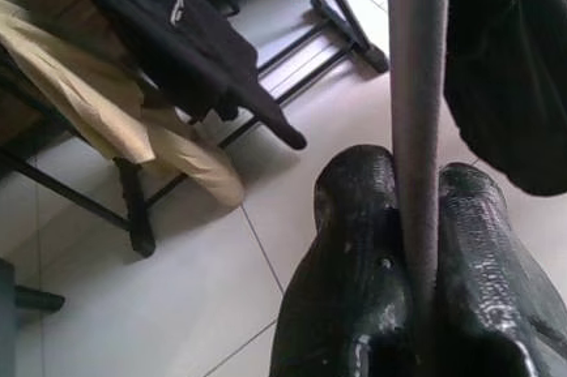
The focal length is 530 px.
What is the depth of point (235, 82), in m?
0.949
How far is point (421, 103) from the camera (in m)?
0.061
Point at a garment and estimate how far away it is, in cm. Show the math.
Position in the image: (119, 112)
Endpoints: (58, 109), (104, 59)
Size in pixels = √((104 − 58)² + (109 − 59)²) = 68 px
True size ≈ 11.0 cm
Depth = focal length × true size / size in pixels = 530 × 11.0 / 68 = 85.7 cm
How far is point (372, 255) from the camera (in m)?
0.064
